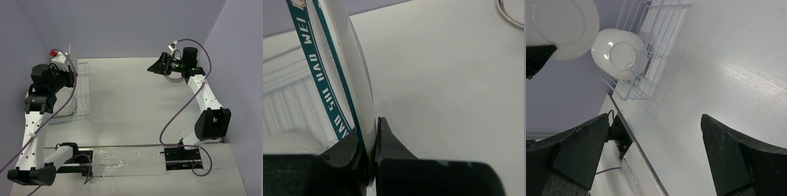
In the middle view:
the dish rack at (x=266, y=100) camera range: 497 mm
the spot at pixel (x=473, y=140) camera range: 494 mm
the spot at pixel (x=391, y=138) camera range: 99 mm
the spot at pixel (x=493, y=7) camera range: 658 mm
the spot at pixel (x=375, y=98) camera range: 518 mm
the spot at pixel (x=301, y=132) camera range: 474 mm
